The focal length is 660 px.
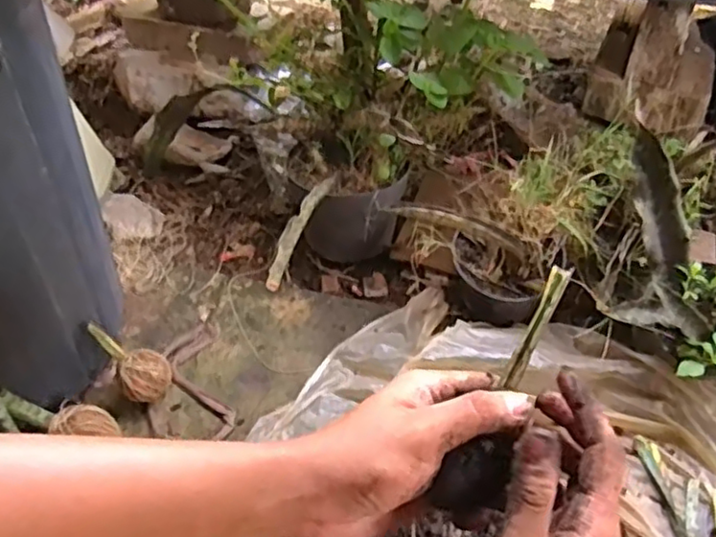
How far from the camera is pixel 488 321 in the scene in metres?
0.893

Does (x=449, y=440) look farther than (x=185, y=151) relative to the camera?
No

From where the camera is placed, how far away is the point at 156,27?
1447mm

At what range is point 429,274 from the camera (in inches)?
39.59

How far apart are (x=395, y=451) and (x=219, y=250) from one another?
31.34 inches

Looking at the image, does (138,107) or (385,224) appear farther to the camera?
(138,107)

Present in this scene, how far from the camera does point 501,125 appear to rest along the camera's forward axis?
1.253 m

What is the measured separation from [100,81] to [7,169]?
85.8cm

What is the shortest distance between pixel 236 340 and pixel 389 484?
620mm

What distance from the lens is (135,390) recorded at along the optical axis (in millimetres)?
816

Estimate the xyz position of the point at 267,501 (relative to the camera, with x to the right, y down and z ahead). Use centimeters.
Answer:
(-4.3, 11.2, 32.2)

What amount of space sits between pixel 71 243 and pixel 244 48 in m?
0.802

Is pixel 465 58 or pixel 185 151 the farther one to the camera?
pixel 185 151

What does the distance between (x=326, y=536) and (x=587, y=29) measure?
60.51 inches

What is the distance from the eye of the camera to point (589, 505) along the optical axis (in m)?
0.331

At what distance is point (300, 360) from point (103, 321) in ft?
0.811

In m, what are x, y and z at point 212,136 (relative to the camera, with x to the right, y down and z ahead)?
(-0.263, -0.240, 1.226)

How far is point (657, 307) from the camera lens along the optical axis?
2.485 feet

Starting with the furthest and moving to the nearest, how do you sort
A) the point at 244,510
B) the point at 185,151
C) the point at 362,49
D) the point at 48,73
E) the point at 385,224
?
the point at 185,151 → the point at 362,49 → the point at 385,224 → the point at 48,73 → the point at 244,510

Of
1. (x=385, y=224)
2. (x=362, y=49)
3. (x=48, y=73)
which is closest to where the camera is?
(x=48, y=73)

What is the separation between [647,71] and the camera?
1.110 m

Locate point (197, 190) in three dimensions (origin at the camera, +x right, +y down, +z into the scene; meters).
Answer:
(-0.277, -0.136, 1.177)

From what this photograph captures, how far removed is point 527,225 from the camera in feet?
2.791
